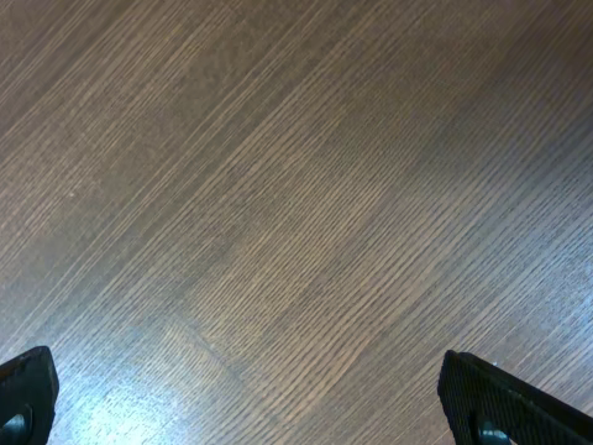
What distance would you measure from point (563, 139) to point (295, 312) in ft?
0.626

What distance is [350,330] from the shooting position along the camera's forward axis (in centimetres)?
24.6

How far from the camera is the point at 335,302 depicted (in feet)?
0.813

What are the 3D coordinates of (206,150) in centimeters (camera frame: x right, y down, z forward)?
(-5.8, -4.6, 25.4)

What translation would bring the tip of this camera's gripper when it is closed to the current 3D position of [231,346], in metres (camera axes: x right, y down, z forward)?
(-0.031, 0.043, 0.152)

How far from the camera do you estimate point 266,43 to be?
10.14 inches

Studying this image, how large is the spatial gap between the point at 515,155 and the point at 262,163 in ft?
0.501

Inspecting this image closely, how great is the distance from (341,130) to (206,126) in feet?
0.281

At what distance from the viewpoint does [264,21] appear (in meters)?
0.258

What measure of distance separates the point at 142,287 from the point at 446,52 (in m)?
0.241

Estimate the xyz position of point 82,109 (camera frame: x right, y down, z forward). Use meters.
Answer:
(-0.144, -0.076, 0.256)

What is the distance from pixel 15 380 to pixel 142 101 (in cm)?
21.9

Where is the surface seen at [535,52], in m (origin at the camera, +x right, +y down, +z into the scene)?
(0.144, -0.103, 0.256)

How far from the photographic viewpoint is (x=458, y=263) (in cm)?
24.9

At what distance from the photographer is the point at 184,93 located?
256 mm

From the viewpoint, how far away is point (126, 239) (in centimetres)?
25.1

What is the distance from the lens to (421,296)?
0.248 meters

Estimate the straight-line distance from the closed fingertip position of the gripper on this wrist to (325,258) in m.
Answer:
0.158

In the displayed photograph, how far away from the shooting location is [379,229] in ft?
0.821

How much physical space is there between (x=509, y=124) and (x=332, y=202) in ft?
0.380

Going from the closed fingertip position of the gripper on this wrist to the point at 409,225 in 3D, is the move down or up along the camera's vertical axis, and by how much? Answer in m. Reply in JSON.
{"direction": "up", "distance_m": 0.033}

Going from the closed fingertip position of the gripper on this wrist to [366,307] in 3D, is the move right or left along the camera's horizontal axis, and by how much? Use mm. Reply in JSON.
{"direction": "right", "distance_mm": 51}
